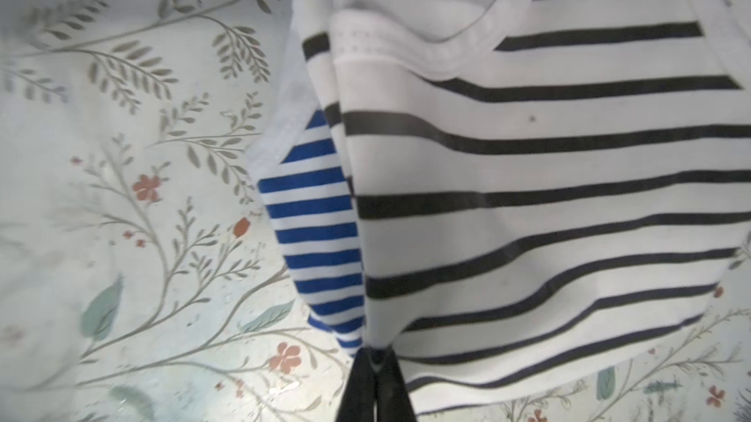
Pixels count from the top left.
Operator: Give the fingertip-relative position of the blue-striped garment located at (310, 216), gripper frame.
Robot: Left 2.6 centimetres, up 3.0 centimetres and forward 3.4 centimetres
